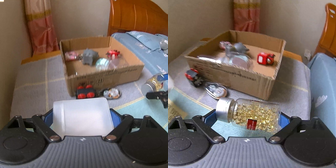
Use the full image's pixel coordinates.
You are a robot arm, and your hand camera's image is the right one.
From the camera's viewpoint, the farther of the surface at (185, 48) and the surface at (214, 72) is the surface at (185, 48).
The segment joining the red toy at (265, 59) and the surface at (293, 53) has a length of 0.225 m.
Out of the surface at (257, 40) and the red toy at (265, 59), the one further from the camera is the surface at (257, 40).
